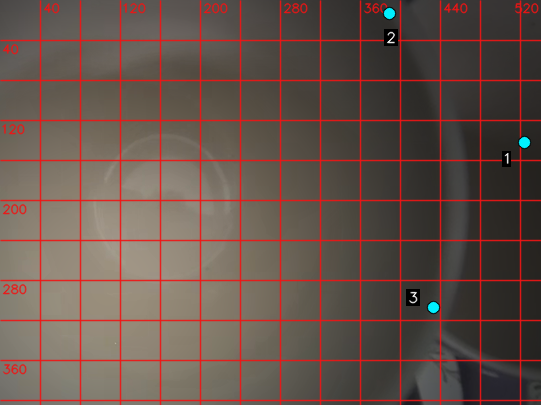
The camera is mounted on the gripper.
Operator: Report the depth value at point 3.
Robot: I'd say 0.07 m.
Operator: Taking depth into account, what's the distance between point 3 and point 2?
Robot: approx 0.04 m
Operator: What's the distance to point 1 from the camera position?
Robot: The camera is 0.17 m from point 1.
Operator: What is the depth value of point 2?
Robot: The depth is 0.07 m.
